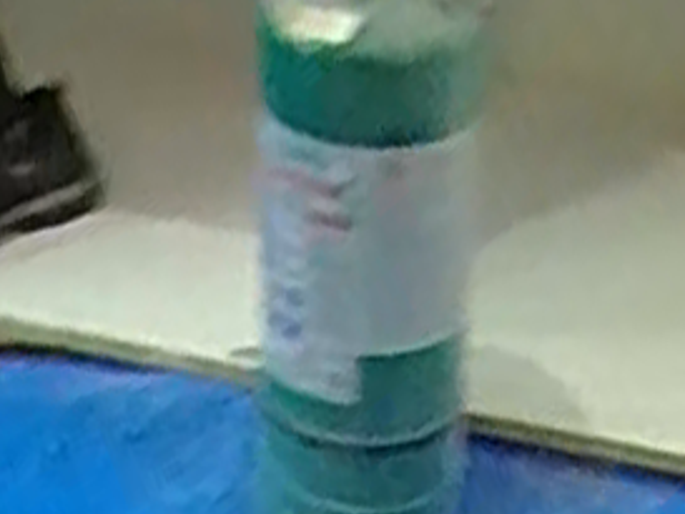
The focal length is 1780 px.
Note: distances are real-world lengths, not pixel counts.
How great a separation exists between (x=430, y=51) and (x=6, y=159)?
1.700 ft

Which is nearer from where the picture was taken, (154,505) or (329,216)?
(329,216)

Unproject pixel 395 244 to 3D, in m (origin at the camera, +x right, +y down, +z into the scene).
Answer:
(0.031, -0.008, 1.075)

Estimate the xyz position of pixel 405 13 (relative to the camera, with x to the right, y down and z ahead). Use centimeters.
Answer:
(3.5, -13.7, 100.5)

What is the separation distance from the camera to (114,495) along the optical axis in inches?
50.56

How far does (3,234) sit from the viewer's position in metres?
1.502

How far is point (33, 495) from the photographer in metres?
1.315

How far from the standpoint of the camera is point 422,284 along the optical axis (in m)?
1.114

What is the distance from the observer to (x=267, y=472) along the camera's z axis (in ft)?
4.084

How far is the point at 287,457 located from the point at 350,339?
0.150m

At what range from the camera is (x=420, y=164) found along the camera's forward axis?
1030 mm

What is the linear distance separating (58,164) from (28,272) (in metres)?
0.163

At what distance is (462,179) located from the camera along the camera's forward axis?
1078mm

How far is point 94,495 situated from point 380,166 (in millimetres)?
402

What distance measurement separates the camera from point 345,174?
102.7 cm

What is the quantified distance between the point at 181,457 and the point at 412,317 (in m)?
0.260

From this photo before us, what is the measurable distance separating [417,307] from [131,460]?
0.304 meters

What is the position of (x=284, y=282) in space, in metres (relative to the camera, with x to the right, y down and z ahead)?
(-0.035, 0.015, 1.078)

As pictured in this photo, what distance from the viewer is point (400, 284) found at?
43.41 inches
